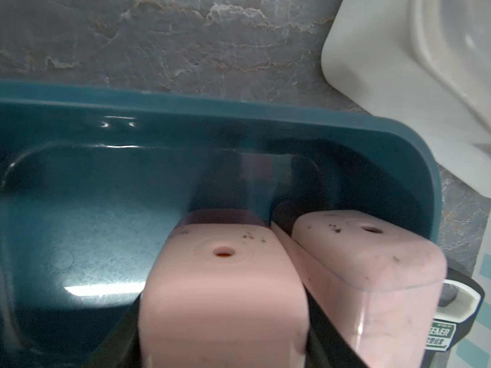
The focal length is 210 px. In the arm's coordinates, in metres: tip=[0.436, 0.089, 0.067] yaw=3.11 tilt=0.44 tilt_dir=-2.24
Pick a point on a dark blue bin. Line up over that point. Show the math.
Dark blue bin: at (71, 173)
Spot straight below the gripper: (204, 248)
Error right in the picture ≈ -0.076 m
Error up in the picture ≈ 0.051 m
Picture right, in the arm's axes = (cos(yaw), sin(yaw)) = (cos(3.11), sin(3.11)) = (-1.000, 0.032)
Picture up, in the arm's axes = (-sin(yaw), cos(yaw)) = (-0.032, -1.000)
Move = error right * picture right + error up * picture up = -0.076 * (-1.000, 0.032) + 0.051 * (-0.032, -1.000) = (0.074, -0.053) m
Goal = tip + move = (0.436, 0.089) + (0.074, -0.053) = (0.510, 0.036) m
Length of the move = sqrt(0.074^2 + (-0.053)^2) = 0.091 m
Lined up to begin with (within 0.02 m)? 0.091 >= 0.02, so no
